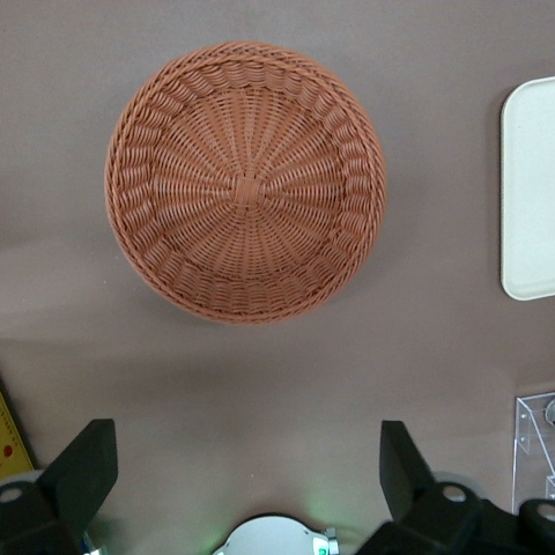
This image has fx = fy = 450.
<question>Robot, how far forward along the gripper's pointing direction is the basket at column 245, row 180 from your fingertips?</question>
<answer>Projected onto the approach axis, the distance from the fingertips to the basket at column 245, row 180 comes to 36.4 centimeters.</answer>
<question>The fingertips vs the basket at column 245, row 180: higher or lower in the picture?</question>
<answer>In the picture, the fingertips appear lower than the basket at column 245, row 180.</answer>
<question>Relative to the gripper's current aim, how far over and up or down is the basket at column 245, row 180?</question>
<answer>In the plane perpendicular to the gripper's axis, the tool must move to align with the basket at column 245, row 180 by 3.0 centimeters to the left and 10.9 centimeters up.</answer>
